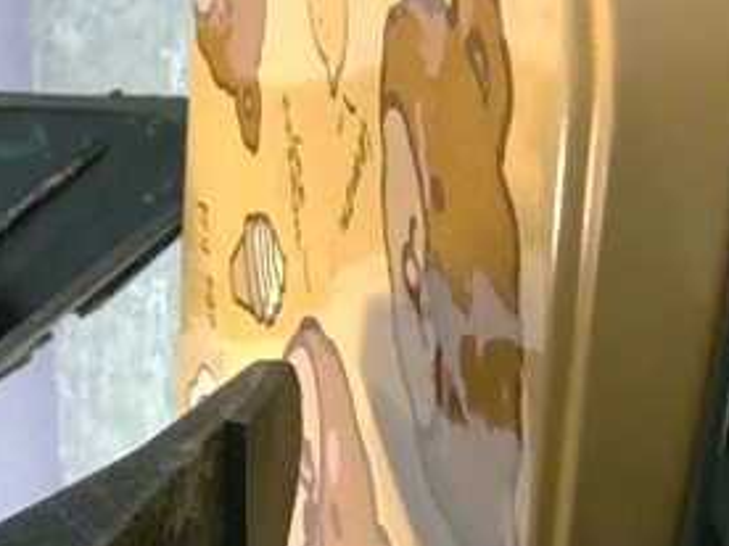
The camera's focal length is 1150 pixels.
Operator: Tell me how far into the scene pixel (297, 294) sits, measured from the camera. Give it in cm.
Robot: approximately 18 cm
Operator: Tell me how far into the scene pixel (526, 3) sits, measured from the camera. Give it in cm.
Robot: approximately 9 cm
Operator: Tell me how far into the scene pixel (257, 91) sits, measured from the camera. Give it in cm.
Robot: approximately 20 cm
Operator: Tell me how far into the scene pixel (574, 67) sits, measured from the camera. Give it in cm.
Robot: approximately 8 cm
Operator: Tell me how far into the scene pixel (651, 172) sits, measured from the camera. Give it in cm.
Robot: approximately 8 cm
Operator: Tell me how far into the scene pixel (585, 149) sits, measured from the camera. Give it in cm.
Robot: approximately 8 cm
